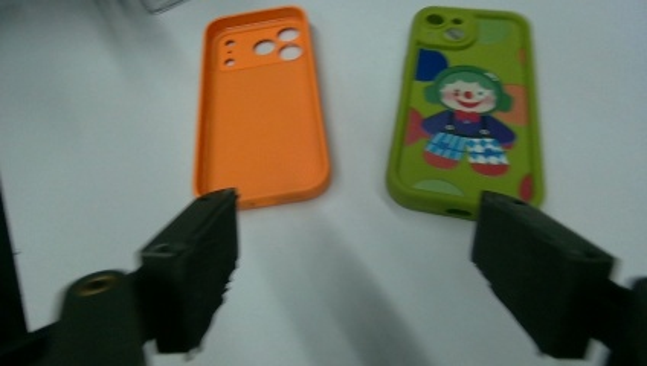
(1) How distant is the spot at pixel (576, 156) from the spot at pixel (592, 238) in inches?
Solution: 1.8 inches
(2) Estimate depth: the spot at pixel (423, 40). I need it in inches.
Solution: It's roughly 8.4 inches from the lens.
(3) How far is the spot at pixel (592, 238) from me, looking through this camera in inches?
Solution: Close to 6.1 inches.
